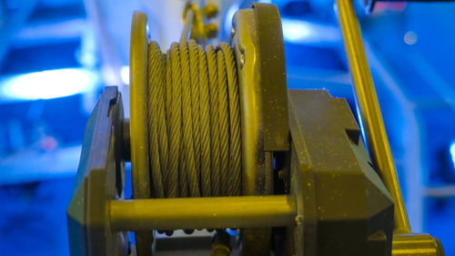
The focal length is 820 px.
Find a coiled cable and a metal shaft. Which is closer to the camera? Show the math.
Coiled cable: at (194, 120), depth ≈ 94.5 cm
Metal shaft: at (201, 212), depth ≈ 84.2 cm
Depths: 84.2 < 94.5
Closer: metal shaft
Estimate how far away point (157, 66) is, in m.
0.963
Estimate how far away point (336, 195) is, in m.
0.826
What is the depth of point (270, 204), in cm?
84.9
